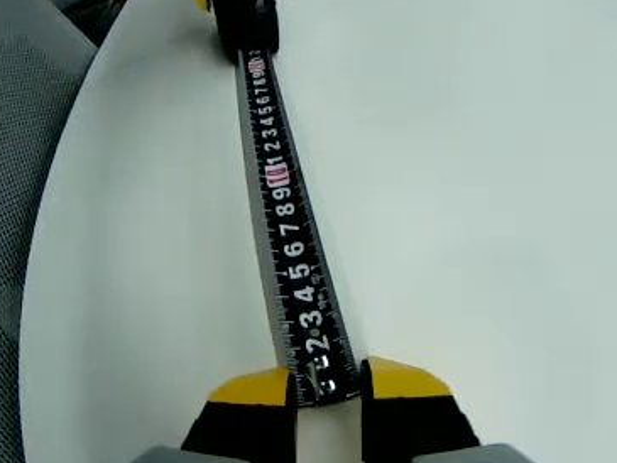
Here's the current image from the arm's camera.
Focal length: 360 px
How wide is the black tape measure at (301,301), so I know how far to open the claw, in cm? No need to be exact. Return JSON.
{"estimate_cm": 3}

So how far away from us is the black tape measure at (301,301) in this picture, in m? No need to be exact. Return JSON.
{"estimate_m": 0.13}

